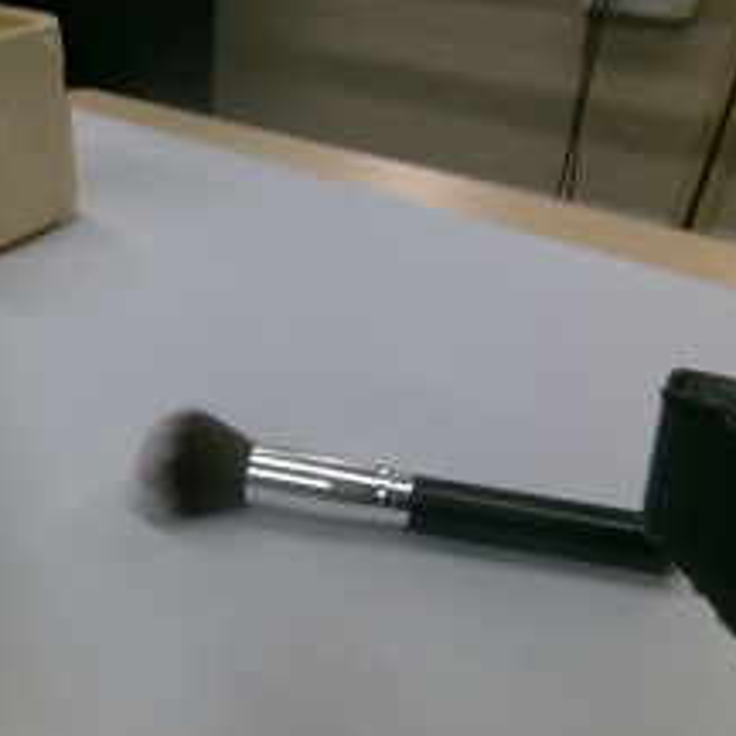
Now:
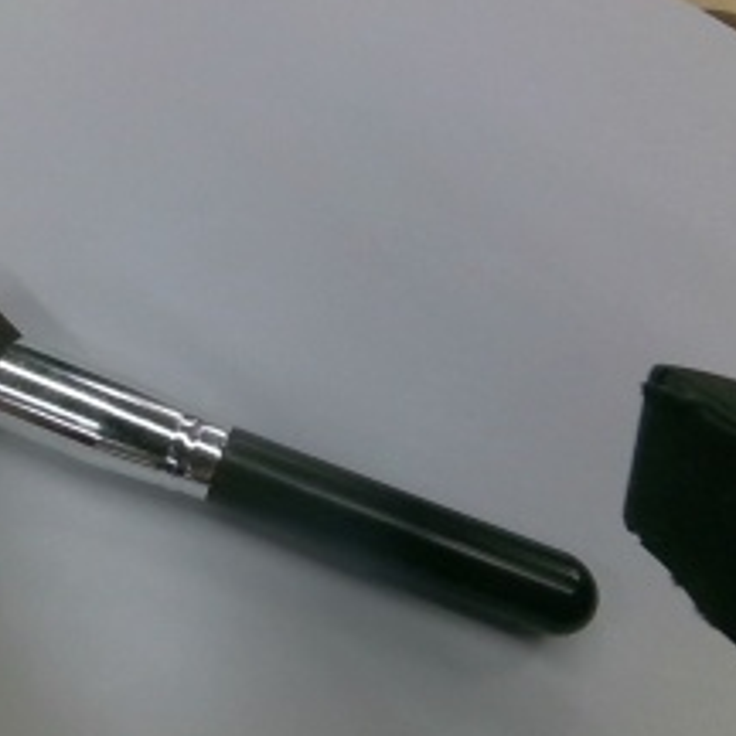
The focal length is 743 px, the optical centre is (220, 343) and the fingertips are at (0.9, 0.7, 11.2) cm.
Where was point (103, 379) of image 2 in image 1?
[322, 454]
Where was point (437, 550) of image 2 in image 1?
[580, 525]
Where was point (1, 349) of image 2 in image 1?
[249, 451]
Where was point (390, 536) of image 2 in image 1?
[543, 521]
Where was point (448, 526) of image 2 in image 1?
[587, 510]
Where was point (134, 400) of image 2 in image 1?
[345, 463]
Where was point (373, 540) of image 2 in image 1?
[531, 525]
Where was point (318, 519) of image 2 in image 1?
[490, 517]
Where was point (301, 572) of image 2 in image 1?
[485, 568]
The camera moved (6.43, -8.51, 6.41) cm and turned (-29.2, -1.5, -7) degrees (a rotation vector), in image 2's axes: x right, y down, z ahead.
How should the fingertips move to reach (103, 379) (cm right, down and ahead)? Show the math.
In image 1: (322, 454)
Lens distortion: small
Without the rotation = (322, 454) rotated by (29.2, 1.5, 7) degrees = (358, 77)
Parallax in y = 77 - 379 = -302 px
Pixels from centre = 77 - 343 = -266 px
Depth = (focal length * move down - pixels from centre * move ahead) / parallax = (743 * (-8.51) - (-266) * 6.41) / (-302) = (-6322.93 - (-1705.06)) / (-302) = -4617.87 / (-302) = 15.3 cm
Right of the camera = (x - centre x) * depth / focal length = (103 - 220) * 15.3 / 743 = -2.4 cm
Down from the camera = (y - centre y) * depth / focal length = (379 - 343) * 15.3 / 743 = 0.7 cm
From the fingertips = (right, down, depth) - fingertips = (-2.4, 0.7, 15.3) - (0.9, 0.7, 11.2) = (-3.3, 0.0, 4.1) cm
Between the fingers? no
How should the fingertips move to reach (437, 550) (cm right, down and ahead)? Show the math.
In image 1: (580, 525)
Lens distortion: small
Without the rotation = (580, 525) rotated by (29.2, 1.5, 7) degrees = (600, 184)
Parallax in y = 184 - 550 = -366 px
Pixels from centre = 184 - 343 = -159 px
Depth = (focal length * move down - pixels from centre * move ahead) / parallax = (743 * (-8.51) - (-159) * 6.41) / (-366) = (-6322.93 - (-1019.19)) / (-366) = -5303.74 / (-366) = 14.5 cm
Right of the camera = (x - centre x) * depth / focal length = (437 - 220) * 14.5 / 743 = 4.2 cm
Down from the camera = (y - centre y) * depth / focal length = (550 - 343) * 14.5 / 743 = 4.0 cm
From the fingertips = (right, down, depth) - fingertips = (4.2, 4.0, 14.5) - (0.9, 0.7, 11.2) = (3.3, 3.3, 3.3) cm
Between the fingers? no
